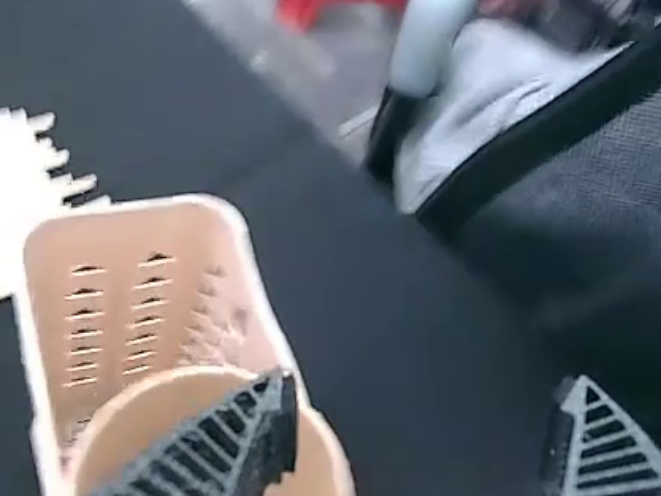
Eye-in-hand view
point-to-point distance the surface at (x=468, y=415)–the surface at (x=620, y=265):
22 centimeters
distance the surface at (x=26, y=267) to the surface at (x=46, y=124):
24 centimeters
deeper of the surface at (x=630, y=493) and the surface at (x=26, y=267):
The surface at (x=26, y=267)
